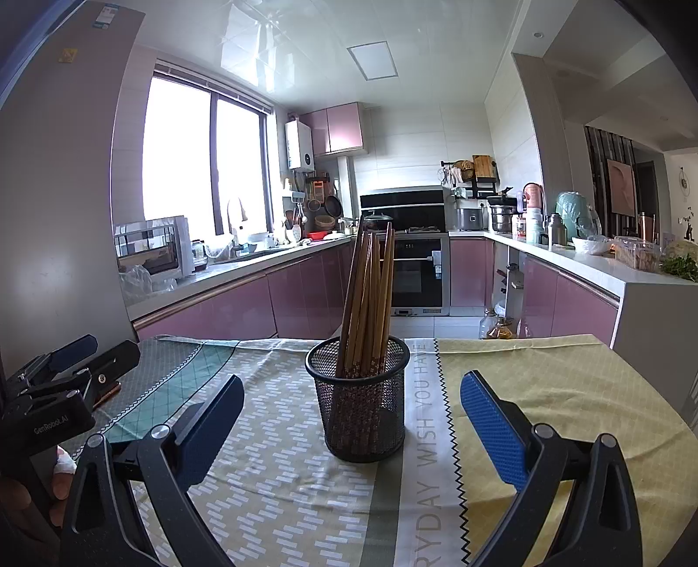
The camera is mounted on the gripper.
patterned tablecloth (x, y) ... (279,489)
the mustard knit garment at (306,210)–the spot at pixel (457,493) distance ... not in this picture
